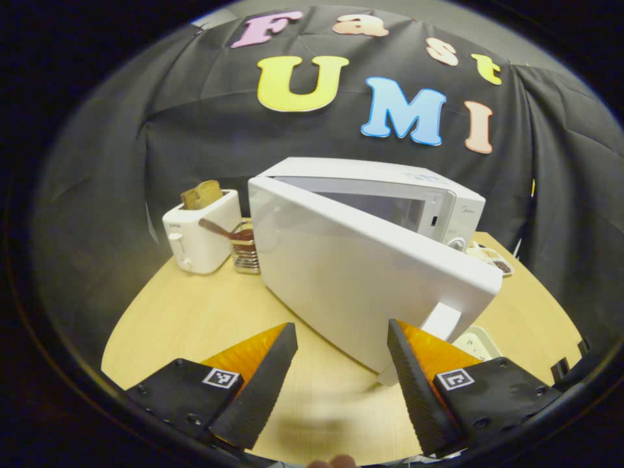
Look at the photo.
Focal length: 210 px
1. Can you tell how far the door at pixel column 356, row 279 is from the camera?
approximately 20.1 cm
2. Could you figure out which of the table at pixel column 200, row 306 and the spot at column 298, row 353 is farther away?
the table at pixel column 200, row 306
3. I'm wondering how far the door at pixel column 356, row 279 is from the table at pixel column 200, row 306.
approximately 37.1 cm
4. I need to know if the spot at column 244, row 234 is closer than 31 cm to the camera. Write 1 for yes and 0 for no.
0
